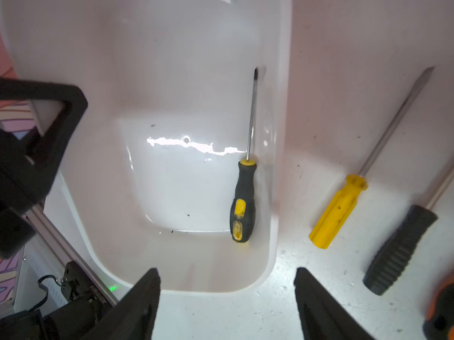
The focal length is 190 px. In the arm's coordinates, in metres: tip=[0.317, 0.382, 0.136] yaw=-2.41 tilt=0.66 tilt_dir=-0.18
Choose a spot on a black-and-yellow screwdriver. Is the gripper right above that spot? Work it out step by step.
Black-and-yellow screwdriver: at (243, 208)
Where the gripper would land: (280, 226)
Gap right in the picture ≈ -0.029 m
Gap up in the picture ≈ 0.020 m
Picture right, in the arm's axes = (cos(yaw), sin(yaw)) = (cos(-2.41), sin(-2.41)) = (-0.744, -0.668)
Picture up, in the arm's axes = (-sin(yaw), cos(yaw)) = (0.668, -0.744)
Move = gap right × picture right + gap up × picture up = -0.029 × (-0.744, -0.668) + 0.020 × (0.668, -0.744) = (0.035, 0.004) m
Goal = tip + move = (0.317, 0.382) + (0.035, 0.004) = (0.352, 0.386) m
Distance to move = √(0.035² + 0.004²) = 0.035 m
Lined up (within 0.02 m)? 0.035 ≥ 0.02, so no
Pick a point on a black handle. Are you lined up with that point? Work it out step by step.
Black handle: at (394, 255)
Where the gripper would land: (280, 226)
Gap right in the picture ≈ 0.090 m
Gap up in the picture ≈ -0.007 m
Picture right, in the arm's axes = (cos(yaw), sin(yaw)) = (cos(-2.41), sin(-2.41)) = (-0.744, -0.668)
Picture up, in the arm's axes = (-sin(yaw), cos(yaw)) = (0.668, -0.744)
Move = gap right × picture right + gap up × picture up = 0.090 × (-0.744, -0.668) + (-0.007) × (0.668, -0.744) = (-0.072, -0.055) m
Goal = tip + move = (0.317, 0.382) + (-0.072, -0.055) = (0.245, 0.327) m
Distance to move = √((-0.072)² + (-0.055)²) = 0.091 m
Lined up (within 0.02 m)? 0.091 ≥ 0.02, so no
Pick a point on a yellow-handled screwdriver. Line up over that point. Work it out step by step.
Yellow-handled screwdriver: at (341, 206)
Where the gripper would land: (280, 226)
Gap right in the picture ≈ 0.055 m
Gap up in the picture ≈ 0.026 m
Picture right, in the arm's axes = (cos(yaw), sin(yaw)) = (cos(-2.41), sin(-2.41)) = (-0.744, -0.668)
Picture up, in the arm's axes = (-sin(yaw), cos(yaw)) = (0.668, -0.744)
Move = gap right × picture right + gap up × picture up = 0.055 × (-0.744, -0.668) + 0.026 × (0.668, -0.744) = (-0.024, -0.056) m
Goal = tip + move = (0.317, 0.382) + (-0.024, -0.056) = (0.293, 0.326) m
Distance to move = √((-0.024)² + (-0.056)²) = 0.061 m
Lined up before moving (within 0.02 m)? 0.061 ≥ 0.02, so no
